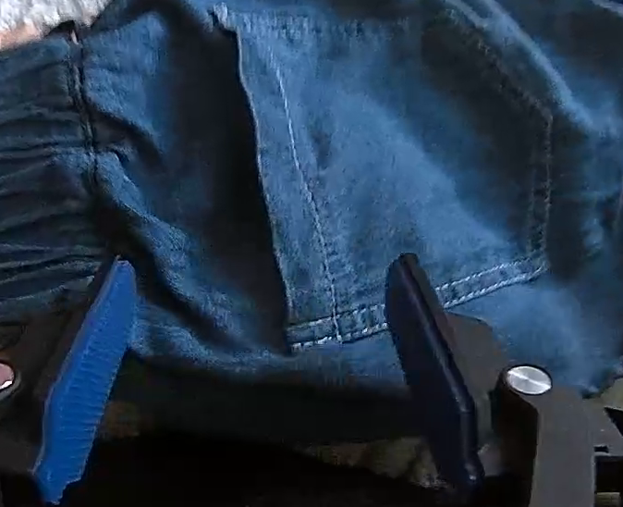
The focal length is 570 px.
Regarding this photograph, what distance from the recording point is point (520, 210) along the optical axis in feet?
0.625

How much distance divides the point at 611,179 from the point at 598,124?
0.85 inches

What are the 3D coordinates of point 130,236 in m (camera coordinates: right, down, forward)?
(-0.042, -0.003, 0.130)

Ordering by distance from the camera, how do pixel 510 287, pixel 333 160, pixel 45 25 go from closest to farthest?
pixel 333 160 < pixel 510 287 < pixel 45 25

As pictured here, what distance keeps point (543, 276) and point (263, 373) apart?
107mm

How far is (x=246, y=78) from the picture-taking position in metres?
0.151

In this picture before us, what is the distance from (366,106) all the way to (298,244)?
57mm

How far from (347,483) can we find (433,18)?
163 millimetres

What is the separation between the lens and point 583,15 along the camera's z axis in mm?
210

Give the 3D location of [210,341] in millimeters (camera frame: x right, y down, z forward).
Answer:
(-24, 21, 134)

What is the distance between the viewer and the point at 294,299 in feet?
0.456

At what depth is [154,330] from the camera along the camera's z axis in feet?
0.429

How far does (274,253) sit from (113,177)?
4.4cm

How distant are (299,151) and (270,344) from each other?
0.052m

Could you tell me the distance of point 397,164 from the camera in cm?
17.0

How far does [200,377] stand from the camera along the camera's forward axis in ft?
0.442

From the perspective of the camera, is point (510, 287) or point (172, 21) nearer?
point (172, 21)

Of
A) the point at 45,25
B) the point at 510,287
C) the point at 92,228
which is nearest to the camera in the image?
the point at 92,228

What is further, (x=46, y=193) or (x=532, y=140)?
(x=532, y=140)

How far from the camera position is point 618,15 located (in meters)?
0.206

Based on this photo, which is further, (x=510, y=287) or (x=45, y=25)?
(x=45, y=25)

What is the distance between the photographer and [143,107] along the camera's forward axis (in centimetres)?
13.8

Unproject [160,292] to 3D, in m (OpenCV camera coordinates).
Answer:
(-0.036, 0.010, 0.133)
